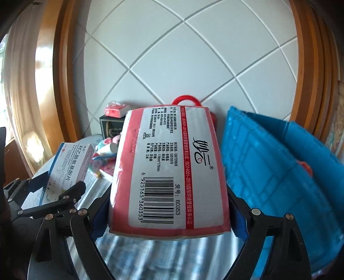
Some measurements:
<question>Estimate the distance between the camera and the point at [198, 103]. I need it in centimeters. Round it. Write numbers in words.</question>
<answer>fifty-seven centimetres</answer>
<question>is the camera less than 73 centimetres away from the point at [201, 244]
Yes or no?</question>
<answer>yes</answer>
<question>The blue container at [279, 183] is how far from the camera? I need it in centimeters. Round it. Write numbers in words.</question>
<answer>eighteen centimetres</answer>
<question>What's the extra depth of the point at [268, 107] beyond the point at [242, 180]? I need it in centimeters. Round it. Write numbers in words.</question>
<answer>twenty-nine centimetres</answer>
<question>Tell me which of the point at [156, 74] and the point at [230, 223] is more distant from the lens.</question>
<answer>the point at [156, 74]</answer>
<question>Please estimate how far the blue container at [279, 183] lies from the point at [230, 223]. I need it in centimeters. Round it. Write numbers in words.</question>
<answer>twenty centimetres</answer>
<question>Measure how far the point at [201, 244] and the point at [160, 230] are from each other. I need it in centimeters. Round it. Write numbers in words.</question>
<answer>thirty-six centimetres</answer>
